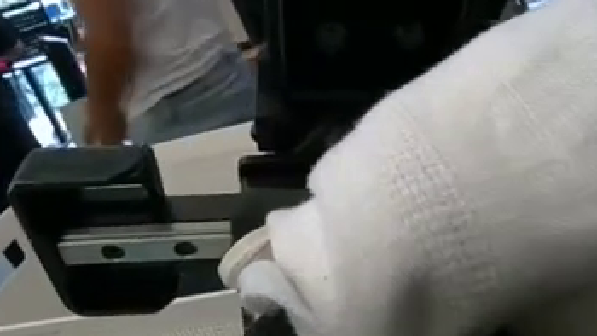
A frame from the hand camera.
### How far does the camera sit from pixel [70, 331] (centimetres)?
36.5 centimetres.

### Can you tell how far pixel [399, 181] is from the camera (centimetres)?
7.1 centimetres.

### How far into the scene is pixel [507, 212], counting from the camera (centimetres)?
6.8 centimetres.

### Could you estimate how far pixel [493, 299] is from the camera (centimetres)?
6.9 centimetres.

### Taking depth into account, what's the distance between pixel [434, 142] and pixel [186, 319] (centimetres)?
30.9 centimetres.

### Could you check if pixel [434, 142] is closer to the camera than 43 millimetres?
Nope.

